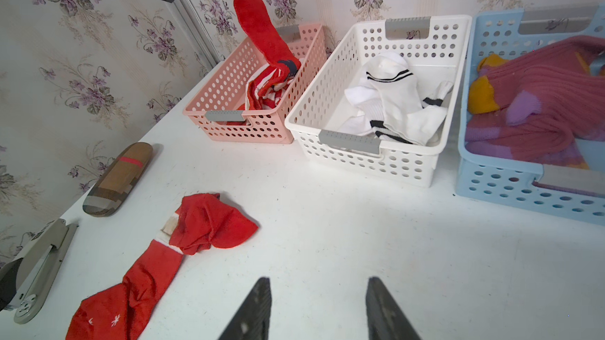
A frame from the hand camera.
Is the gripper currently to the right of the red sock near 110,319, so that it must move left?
Yep
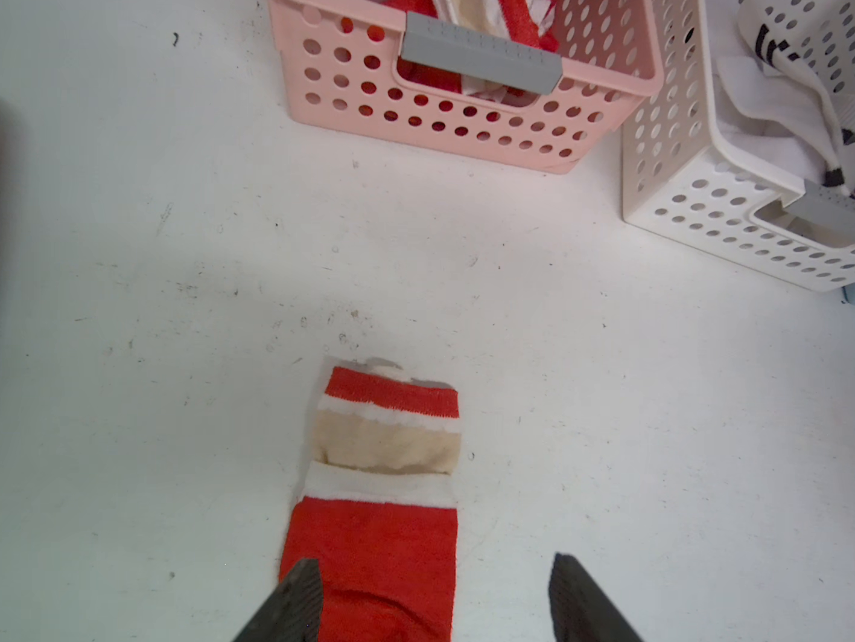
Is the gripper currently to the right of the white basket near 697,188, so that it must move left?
Nope
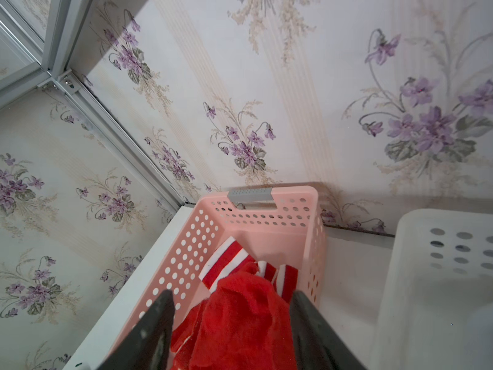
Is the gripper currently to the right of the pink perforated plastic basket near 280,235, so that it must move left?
Nope
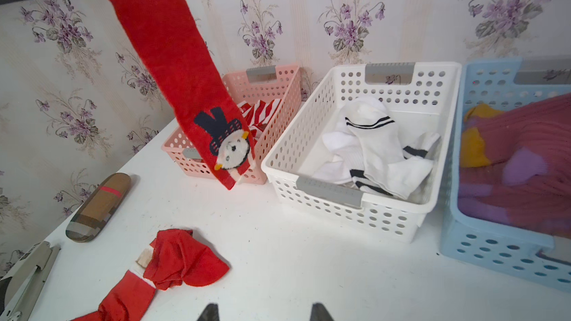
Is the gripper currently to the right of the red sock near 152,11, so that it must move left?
Yep
